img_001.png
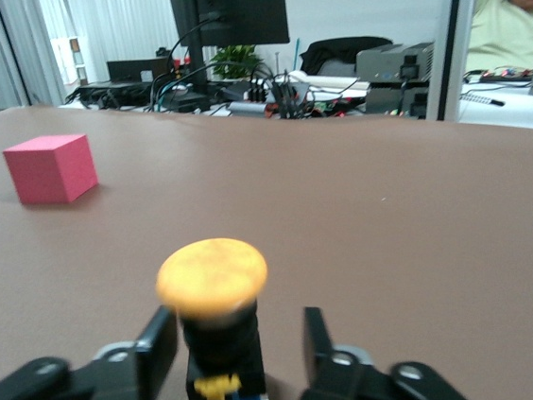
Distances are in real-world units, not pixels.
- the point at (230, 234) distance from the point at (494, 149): 35.2 centimetres
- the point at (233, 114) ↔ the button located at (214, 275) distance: 70.5 centimetres
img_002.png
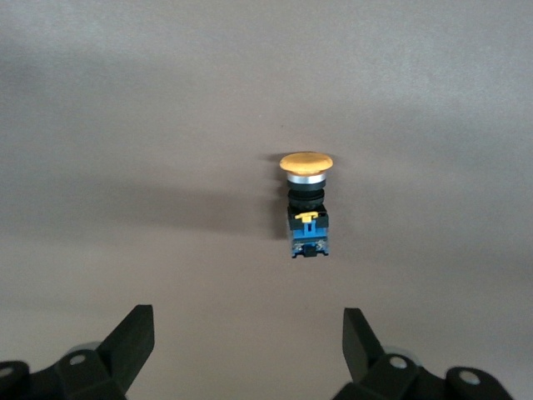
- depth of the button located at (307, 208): 24.1 centimetres
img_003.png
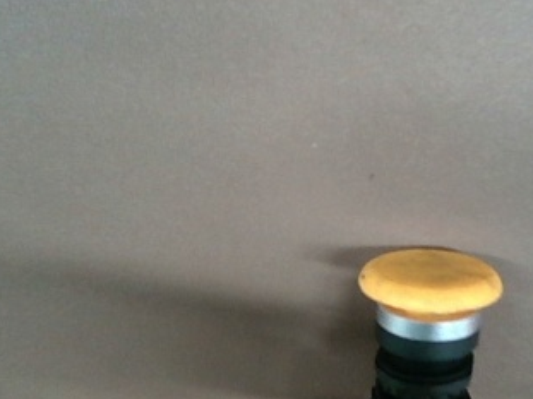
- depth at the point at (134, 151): 19.5 centimetres
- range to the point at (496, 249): 19.2 centimetres
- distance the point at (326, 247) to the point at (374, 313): 2.6 centimetres
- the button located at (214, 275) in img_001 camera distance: 12.5 centimetres
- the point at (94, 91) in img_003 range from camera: 19.2 centimetres
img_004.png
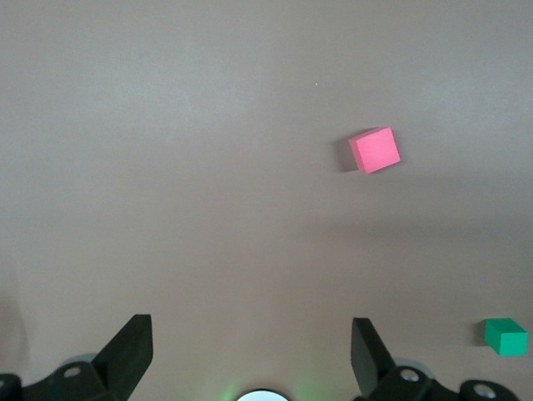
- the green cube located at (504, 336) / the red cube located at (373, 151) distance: 43.9 centimetres
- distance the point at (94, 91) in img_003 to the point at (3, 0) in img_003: 3.1 centimetres
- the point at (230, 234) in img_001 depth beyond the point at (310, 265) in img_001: 4.9 centimetres
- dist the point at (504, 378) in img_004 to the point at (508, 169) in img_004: 44.5 centimetres
